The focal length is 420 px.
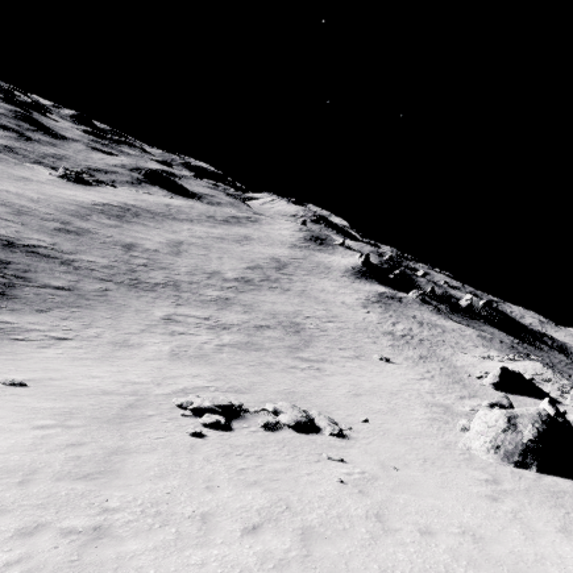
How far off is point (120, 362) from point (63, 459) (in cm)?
1170

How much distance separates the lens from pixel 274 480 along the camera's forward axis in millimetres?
11149

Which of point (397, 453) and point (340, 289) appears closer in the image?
point (397, 453)

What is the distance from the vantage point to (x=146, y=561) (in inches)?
276

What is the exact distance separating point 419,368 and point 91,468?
113 ft

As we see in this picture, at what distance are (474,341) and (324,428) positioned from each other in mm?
52922

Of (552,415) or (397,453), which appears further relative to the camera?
(552,415)

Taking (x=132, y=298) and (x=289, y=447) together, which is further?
(x=132, y=298)

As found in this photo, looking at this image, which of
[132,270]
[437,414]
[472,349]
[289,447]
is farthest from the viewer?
[472,349]

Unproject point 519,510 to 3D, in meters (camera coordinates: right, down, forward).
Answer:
(6.69, 6.44, 11.34)

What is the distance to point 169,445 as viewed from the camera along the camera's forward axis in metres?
12.6

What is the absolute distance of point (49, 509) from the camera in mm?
8302

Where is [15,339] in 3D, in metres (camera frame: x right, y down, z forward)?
(-13.91, 2.84, 21.69)

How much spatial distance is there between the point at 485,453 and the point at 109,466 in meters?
13.8

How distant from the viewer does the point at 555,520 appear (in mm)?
10937

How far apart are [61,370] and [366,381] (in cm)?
1962

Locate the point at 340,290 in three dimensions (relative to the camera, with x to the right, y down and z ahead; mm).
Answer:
(9313, 1101, 72036)

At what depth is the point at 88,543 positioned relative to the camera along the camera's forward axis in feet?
24.1

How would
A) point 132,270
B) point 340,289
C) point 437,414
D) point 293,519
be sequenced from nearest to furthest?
point 293,519 → point 437,414 → point 132,270 → point 340,289

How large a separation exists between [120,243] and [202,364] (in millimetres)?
38278

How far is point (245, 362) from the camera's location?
2769cm

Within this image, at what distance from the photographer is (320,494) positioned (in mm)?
10626

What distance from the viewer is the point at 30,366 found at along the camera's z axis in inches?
729
